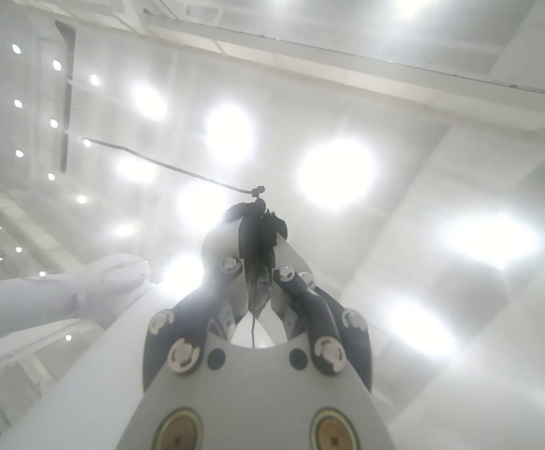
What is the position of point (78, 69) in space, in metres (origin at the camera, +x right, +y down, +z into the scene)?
(-3.078, -2.571, 3.175)

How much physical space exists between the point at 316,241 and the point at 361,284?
64.9 centimetres

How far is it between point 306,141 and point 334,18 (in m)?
0.900

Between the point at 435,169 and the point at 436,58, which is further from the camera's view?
the point at 435,169

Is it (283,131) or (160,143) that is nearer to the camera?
(283,131)

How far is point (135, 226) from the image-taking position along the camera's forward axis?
3145 mm

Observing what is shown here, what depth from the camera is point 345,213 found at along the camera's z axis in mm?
2054

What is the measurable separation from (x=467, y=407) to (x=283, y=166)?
9.334 ft

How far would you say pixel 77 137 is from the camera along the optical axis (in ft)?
11.282

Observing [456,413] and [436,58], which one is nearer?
[436,58]

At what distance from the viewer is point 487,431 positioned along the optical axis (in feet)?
5.570

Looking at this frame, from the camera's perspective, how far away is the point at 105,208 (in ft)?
11.289

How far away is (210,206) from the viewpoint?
2477mm

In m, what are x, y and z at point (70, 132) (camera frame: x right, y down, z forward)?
(-3.531, -1.674, 3.490)

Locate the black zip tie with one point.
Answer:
(170, 168)

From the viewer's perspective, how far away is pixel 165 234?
3.001 meters

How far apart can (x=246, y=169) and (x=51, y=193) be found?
473.1 cm

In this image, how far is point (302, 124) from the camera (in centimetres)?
204.2
